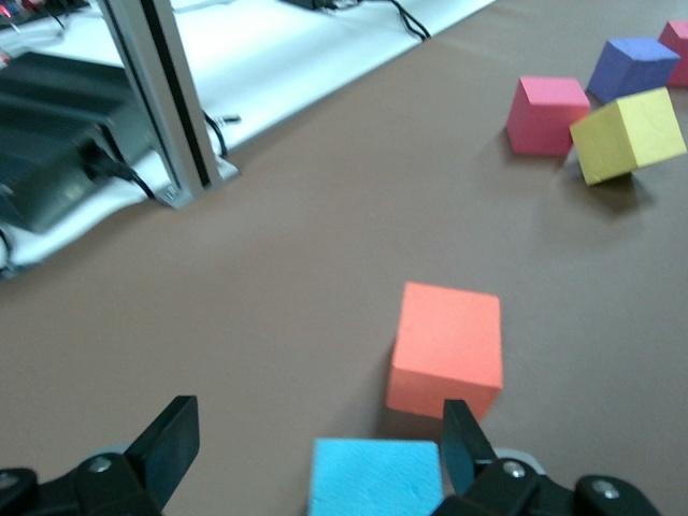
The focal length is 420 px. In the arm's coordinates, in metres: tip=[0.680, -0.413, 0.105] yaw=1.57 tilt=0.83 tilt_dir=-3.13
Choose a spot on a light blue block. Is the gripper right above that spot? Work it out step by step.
Light blue block: at (361, 477)
Going straight down, the gripper lands at: (328, 460)
Error right in the image ≈ 0.016 m
Error up in the image ≈ -0.009 m
Image right, in the arm's axes = (cos(yaw), sin(yaw)) = (cos(1.57), sin(1.57)) = (0.001, 1.000)
Image up, in the arm's axes = (-sin(yaw), cos(yaw)) = (-1.000, 0.001)
Move = error right * image right + error up * image up = 0.016 * (0.001, 1.000) + (-0.009) * (-1.000, 0.001) = (0.009, 0.016) m
Goal = tip + move = (0.680, -0.413) + (0.009, 0.016) = (0.689, -0.397) m
Distance to move = sqrt(0.009^2 + 0.016^2) = 0.018 m
Lined up (within 0.02 m)? 0.018 < 0.02, so yes
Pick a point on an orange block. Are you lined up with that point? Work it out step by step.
Orange block: at (447, 348)
Going straight down, the gripper lands at: (328, 460)
Error right in the image ≈ 0.067 m
Error up in the image ≈ 0.059 m
Image right, in the arm's axes = (cos(yaw), sin(yaw)) = (cos(1.57), sin(1.57)) = (0.001, 1.000)
Image up, in the arm's axes = (-sin(yaw), cos(yaw)) = (-1.000, 0.001)
Move = error right * image right + error up * image up = 0.067 * (0.001, 1.000) + 0.059 * (-1.000, 0.001) = (-0.059, 0.067) m
Goal = tip + move = (0.680, -0.413) + (-0.059, 0.067) = (0.621, -0.346) m
Distance to move = sqrt((-0.059)^2 + 0.067^2) = 0.089 m
Lined up (within 0.02 m)? 0.089 >= 0.02, so no
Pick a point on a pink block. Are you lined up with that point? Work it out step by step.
Pink block: at (548, 104)
Going straight down, the gripper lands at: (328, 460)
Error right in the image ≈ 0.218 m
Error up in the image ≈ 0.337 m
Image right, in the arm's axes = (cos(yaw), sin(yaw)) = (cos(1.57), sin(1.57)) = (0.001, 1.000)
Image up, in the arm's axes = (-sin(yaw), cos(yaw)) = (-1.000, 0.001)
Move = error right * image right + error up * image up = 0.218 * (0.001, 1.000) + 0.337 * (-1.000, 0.001) = (-0.337, 0.218) m
Goal = tip + move = (0.680, -0.413) + (-0.337, 0.218) = (0.343, -0.195) m
Distance to move = sqrt((-0.337)^2 + 0.218^2) = 0.401 m
Lined up (within 0.02 m)? 0.401 >= 0.02, so no
